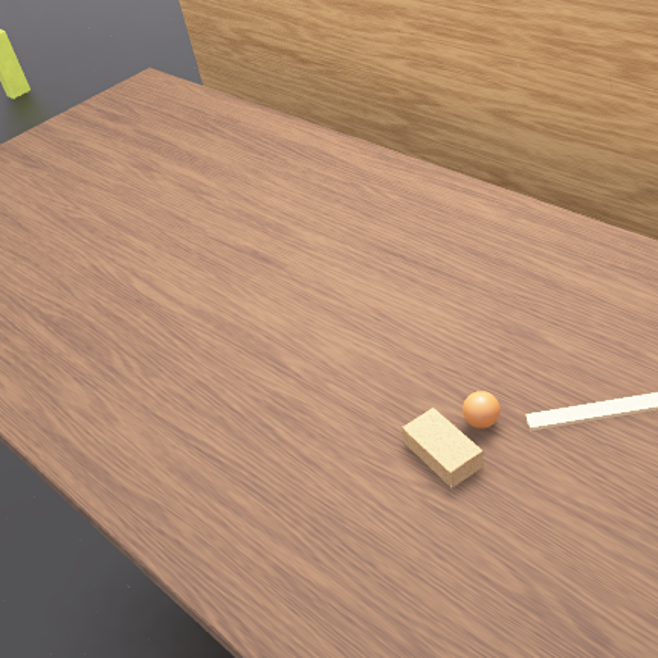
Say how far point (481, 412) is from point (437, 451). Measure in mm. about 65 millimetres
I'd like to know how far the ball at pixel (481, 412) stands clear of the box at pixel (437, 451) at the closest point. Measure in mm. about 19 millimetres
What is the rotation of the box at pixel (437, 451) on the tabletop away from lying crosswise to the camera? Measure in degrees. about 57 deg
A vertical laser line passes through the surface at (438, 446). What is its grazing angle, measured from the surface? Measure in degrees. about 89 deg
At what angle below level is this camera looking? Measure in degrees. about 41 deg
